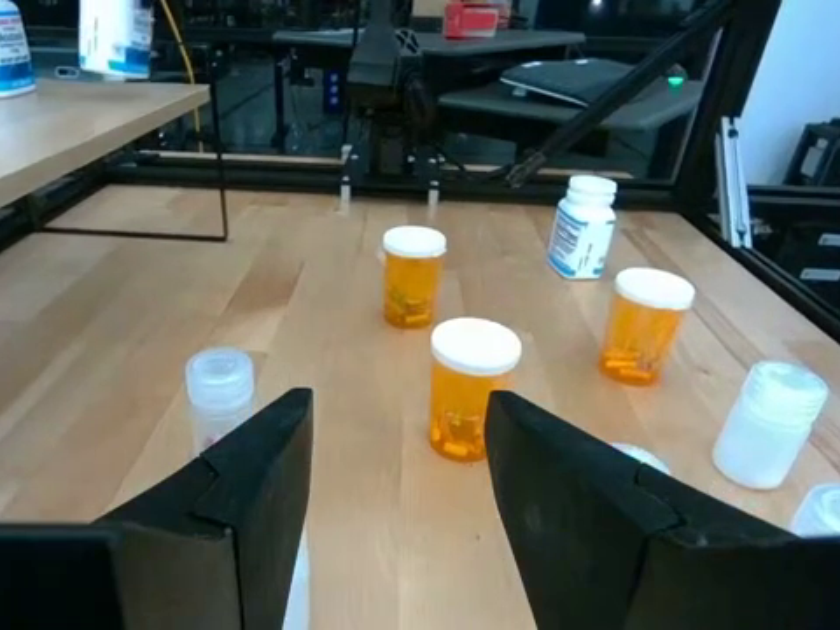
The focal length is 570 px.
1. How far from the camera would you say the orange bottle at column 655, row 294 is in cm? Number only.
34.4
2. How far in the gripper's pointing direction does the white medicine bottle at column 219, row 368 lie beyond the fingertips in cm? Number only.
15.1
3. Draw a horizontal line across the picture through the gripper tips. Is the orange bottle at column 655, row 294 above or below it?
above
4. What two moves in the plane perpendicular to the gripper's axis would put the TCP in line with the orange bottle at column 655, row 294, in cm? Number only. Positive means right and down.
(17.5, 4.7)
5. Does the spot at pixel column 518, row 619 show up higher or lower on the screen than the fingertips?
lower
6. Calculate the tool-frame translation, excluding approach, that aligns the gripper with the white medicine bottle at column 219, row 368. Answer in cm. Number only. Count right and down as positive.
(-7.4, 5.9)
